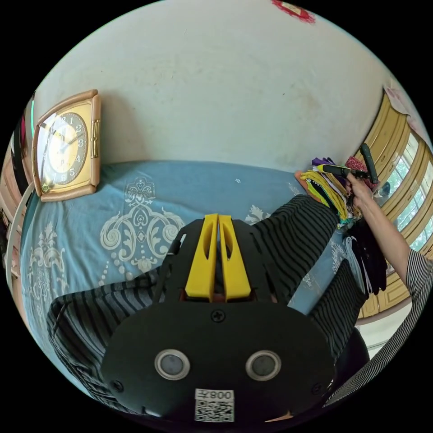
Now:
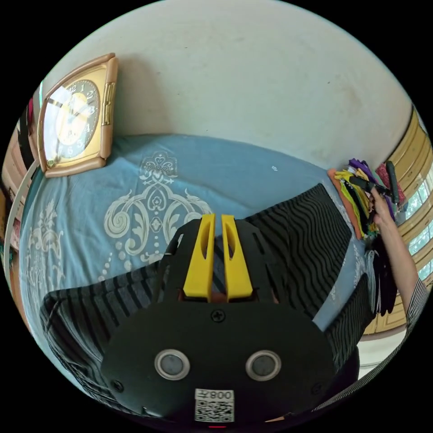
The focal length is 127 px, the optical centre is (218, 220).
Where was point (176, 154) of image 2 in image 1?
[153, 179]
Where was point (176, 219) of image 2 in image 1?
[156, 231]
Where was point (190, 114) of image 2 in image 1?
[162, 142]
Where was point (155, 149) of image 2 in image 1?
[136, 176]
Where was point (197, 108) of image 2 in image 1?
[168, 137]
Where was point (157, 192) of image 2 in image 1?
[140, 212]
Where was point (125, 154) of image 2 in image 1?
[111, 181]
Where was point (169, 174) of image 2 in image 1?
[149, 196]
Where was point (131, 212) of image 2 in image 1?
[121, 228]
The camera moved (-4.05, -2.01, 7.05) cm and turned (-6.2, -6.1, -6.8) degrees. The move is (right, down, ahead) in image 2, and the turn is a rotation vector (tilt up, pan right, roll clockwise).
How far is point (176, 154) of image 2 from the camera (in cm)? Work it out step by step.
Match in image 1: (153, 179)
Lens distortion: too large to triangulate
Depth ≈ 32.3 cm
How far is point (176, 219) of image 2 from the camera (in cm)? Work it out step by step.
Match in image 1: (156, 231)
Lens distortion: small
Without the rotation = (156, 231) rotated by (6.2, 6.1, 6.8) degrees = (172, 211)
Shift in y = 211 - 219 = -8 px, too small to triangulate
Depth ≈ 24.0 cm
